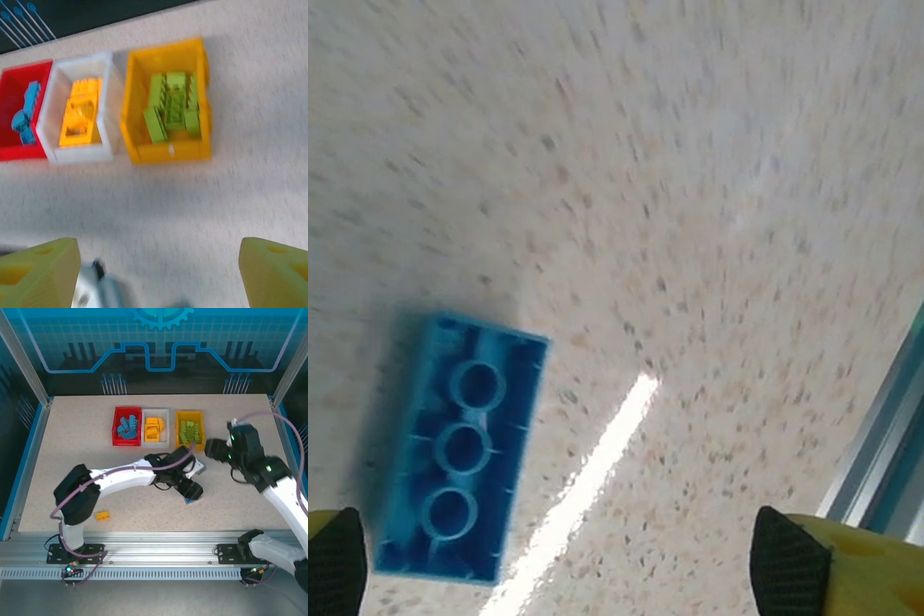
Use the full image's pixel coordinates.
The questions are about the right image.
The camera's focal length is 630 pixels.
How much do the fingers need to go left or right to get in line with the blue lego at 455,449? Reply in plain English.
Seen from the wrist camera, the blue lego at 455,449 is offset from the fingertips by 2.6 cm left.
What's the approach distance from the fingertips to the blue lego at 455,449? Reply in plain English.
Along the tool axis, the blue lego at 455,449 sits beyond the tool tip by 5.6 cm.
